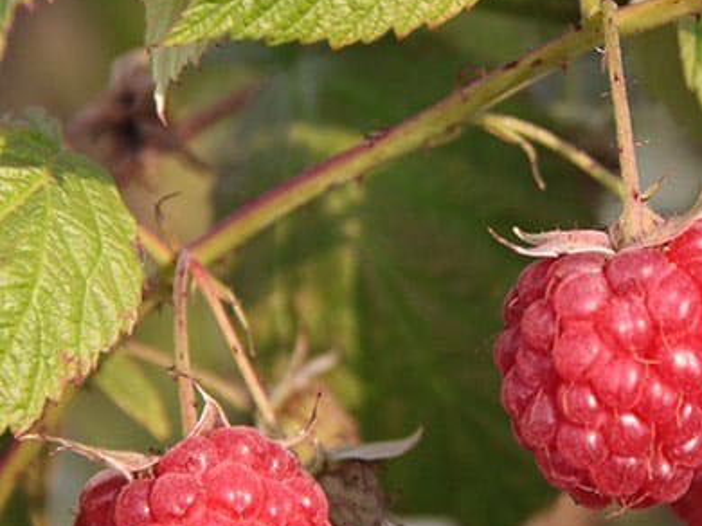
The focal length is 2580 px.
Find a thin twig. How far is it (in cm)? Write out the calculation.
Position in the image: (620, 105)
Edges: (607, 0), (634, 202)
Span in the image = √((634 − 607)² + (202 − 0)²) = 204 px
Real span ≈ 1.5 cm
Distance from the camera = focal length × real span ÷ span in the image = 2580 × 1.5 ÷ 204 = 19.0 cm
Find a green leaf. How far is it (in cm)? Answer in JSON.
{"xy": [400, 276], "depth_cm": 24.4}
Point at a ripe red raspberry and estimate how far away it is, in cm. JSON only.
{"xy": [636, 361], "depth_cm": 18.2}
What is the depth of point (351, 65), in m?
0.259
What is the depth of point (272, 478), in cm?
19.3
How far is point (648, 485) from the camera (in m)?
0.184
